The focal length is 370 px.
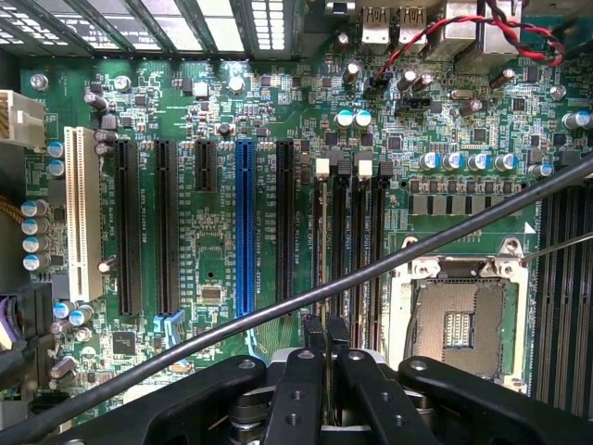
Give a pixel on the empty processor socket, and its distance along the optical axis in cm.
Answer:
[454,324], 19.9 cm

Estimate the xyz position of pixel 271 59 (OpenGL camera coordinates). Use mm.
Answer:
(-13, 86, -188)

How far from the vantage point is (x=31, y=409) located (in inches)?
7.53

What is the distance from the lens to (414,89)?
0.188 meters

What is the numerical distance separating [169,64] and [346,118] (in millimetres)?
96

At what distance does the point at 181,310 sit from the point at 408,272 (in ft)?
0.406

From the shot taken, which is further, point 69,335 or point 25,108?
point 69,335

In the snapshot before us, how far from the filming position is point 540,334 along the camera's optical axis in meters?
0.202

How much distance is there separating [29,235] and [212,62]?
0.433 ft

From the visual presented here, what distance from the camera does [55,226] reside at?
189mm

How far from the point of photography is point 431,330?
0.652 ft

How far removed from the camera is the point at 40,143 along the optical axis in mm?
182

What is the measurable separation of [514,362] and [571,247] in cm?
7.1

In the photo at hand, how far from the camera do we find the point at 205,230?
193 millimetres

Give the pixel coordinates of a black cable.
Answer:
(417, 245)

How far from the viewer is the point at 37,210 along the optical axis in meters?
0.182

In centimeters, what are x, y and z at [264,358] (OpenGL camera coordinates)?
(-1.7, -7.1, -19.7)
